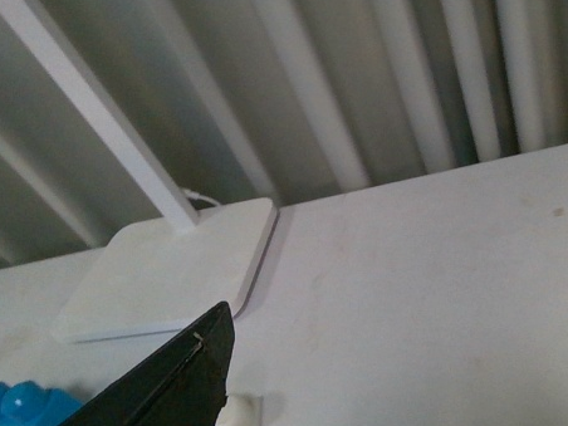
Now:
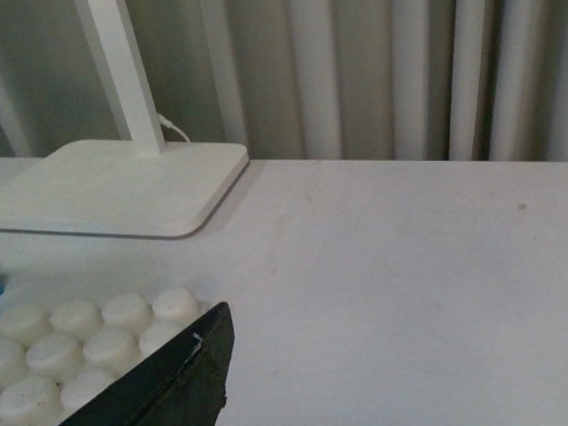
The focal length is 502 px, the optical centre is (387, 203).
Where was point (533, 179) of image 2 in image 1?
[567, 169]
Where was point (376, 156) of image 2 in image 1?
[402, 172]
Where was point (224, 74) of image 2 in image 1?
[231, 137]
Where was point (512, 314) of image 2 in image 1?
[556, 362]
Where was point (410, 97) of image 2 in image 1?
[418, 113]
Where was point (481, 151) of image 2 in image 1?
[508, 145]
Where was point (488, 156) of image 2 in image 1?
[516, 148]
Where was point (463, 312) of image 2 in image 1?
[504, 367]
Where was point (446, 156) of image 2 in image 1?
[473, 157]
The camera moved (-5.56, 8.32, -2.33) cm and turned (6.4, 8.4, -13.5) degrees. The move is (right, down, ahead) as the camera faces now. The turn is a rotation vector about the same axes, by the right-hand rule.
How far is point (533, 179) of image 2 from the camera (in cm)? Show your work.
Match in image 1: (567, 169)
Lens distortion: small
Corrected for the turn = (567, 169) rotated by (-6.4, -8.4, 13.5) degrees = (485, 258)
Shift in y = 258 - 179 = 79 px
Pixels from centre = 258 - 203 = 55 px
Depth = (focal length * move down - pixels from centre * move ahead) / shift = (502 * 8.32 - 55 * (-2.33)) / 79 = (4176.64 - (-128.15)) / 79 = 4304.79 / 79 = 54.5 cm
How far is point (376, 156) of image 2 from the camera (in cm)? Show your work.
Match in image 1: (402, 172)
Lens distortion: small
Corrected for the turn = (402, 172) rotated by (-6.4, -8.4, 13.5) degrees = (329, 223)
Shift in y = 223 - 156 = 67 px
Pixels from centre = 223 - 203 = 20 px
Depth = (focal length * move down - pixels from centre * move ahead) / shift = (502 * 8.32 - 20 * (-2.33)) / 67 = (4176.64 - (-46.6)) / 67 = 4223.24 / 67 = 63.0 cm
